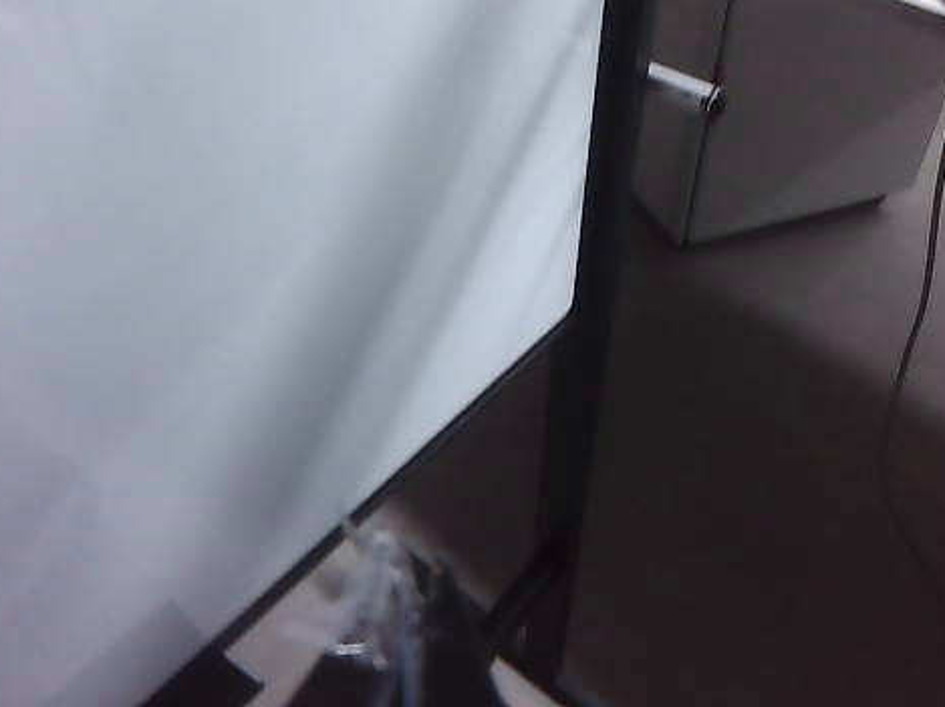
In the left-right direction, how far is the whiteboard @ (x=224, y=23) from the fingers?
Roughly 8.7 cm to the left.
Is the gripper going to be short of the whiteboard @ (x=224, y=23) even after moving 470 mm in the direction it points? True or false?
False
